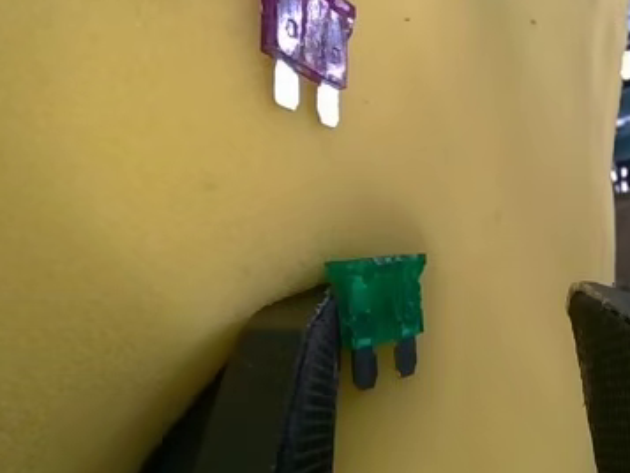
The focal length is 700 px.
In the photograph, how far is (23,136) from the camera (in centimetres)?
6.9

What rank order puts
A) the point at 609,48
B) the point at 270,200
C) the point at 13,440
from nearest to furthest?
1. the point at 13,440
2. the point at 270,200
3. the point at 609,48

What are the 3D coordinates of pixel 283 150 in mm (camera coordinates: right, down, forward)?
(-4, -12, 99)

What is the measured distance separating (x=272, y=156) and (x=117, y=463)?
0.04 metres

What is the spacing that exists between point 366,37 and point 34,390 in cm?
8.0

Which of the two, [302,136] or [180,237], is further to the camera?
[302,136]

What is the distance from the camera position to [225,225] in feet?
0.29

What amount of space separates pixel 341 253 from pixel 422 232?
0.97 inches

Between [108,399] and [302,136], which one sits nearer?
[108,399]

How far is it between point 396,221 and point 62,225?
0.06m

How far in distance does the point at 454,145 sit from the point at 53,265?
9.3 centimetres

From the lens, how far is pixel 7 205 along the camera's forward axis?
6.6 centimetres

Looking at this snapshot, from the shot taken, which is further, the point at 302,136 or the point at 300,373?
the point at 302,136

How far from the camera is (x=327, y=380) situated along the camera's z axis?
79 mm

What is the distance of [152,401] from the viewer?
0.244 feet

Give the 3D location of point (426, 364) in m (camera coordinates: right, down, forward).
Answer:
(0.019, 0.022, 0.117)

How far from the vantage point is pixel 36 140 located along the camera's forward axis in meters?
0.07

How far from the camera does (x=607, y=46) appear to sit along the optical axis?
0.963 feet

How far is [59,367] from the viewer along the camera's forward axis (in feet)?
0.22

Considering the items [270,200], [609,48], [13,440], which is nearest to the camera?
[13,440]

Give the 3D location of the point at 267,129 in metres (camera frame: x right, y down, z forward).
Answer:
(-0.006, -0.014, 0.096)

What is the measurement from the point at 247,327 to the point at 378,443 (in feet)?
0.12

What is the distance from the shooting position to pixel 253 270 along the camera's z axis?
0.296 ft
